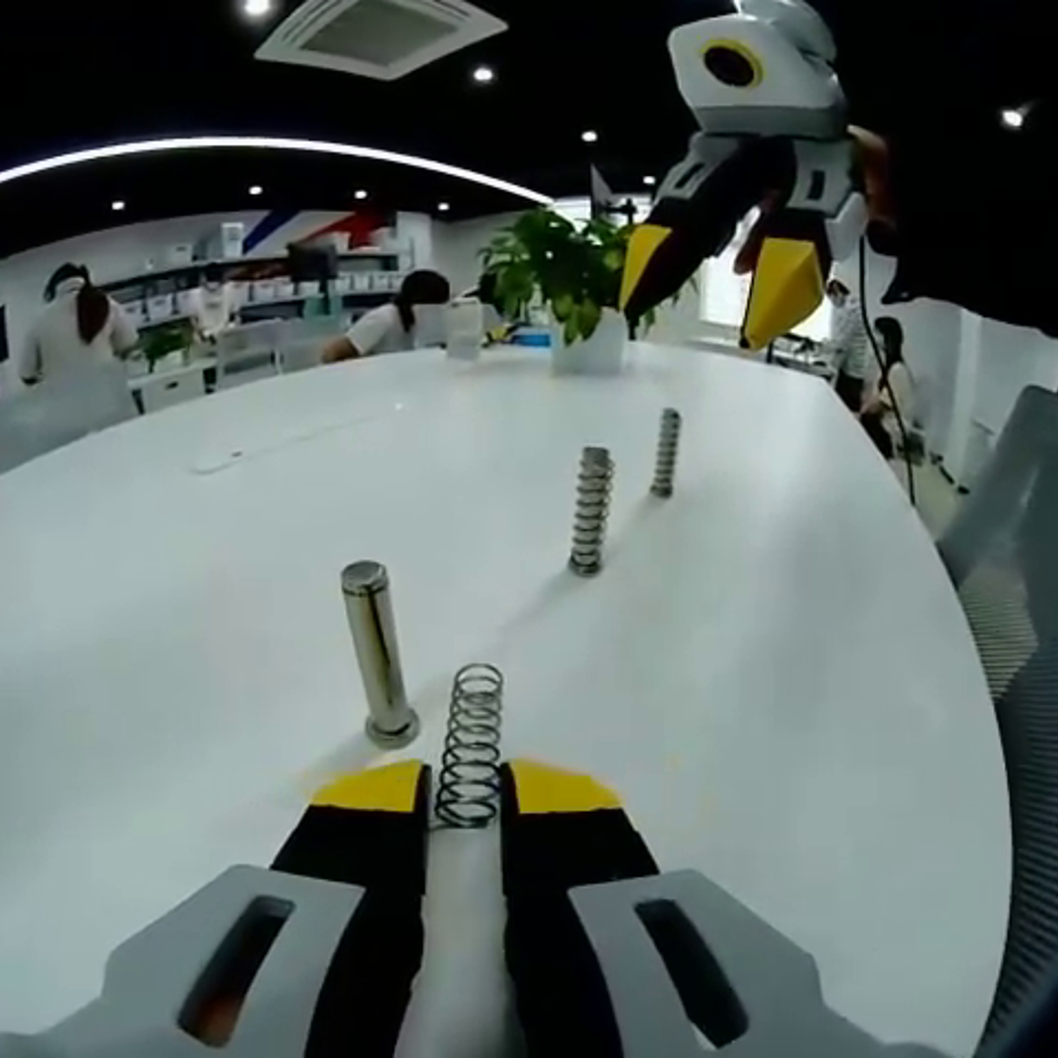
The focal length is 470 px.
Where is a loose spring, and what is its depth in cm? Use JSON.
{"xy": [470, 750], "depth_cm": 12.8}
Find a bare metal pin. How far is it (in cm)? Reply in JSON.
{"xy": [369, 651], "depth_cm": 11.5}
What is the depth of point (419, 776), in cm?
9.6
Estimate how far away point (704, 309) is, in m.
3.927
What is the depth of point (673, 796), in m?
0.109
